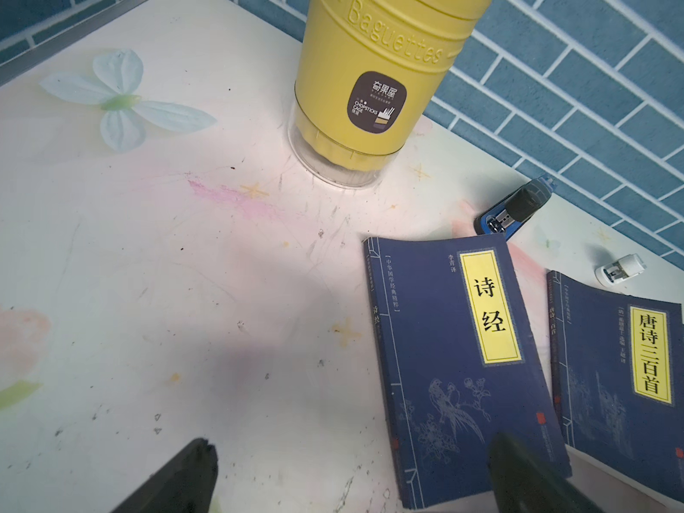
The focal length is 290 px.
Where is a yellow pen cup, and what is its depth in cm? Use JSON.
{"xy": [373, 81], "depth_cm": 19.5}
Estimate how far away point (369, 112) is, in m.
0.214
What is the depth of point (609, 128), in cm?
38.7
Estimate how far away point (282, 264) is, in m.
0.225
